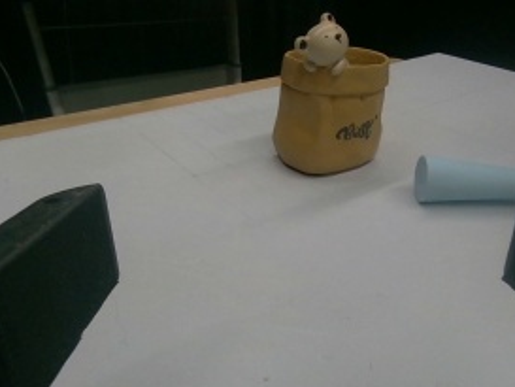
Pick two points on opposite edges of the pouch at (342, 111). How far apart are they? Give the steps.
Actual size ≈ 7.3 cm
Endpoints: (280, 104), (380, 116)
Size in the image = √((380 − 280)² + (116 − 104)²) = 101 px
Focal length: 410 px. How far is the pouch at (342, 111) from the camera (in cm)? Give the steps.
Distance from the camera = focal length × actual size ÷ size in the image = 410 × 7.3 ÷ 101 = 29.6 cm
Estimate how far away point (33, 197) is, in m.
0.27
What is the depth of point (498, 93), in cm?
49.5
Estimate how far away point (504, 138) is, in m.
0.38
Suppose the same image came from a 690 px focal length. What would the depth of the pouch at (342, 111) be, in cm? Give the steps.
Distance from the camera = focal length × actual size ÷ size in the image = 690 × 7.3 ÷ 101 = 49.9 cm
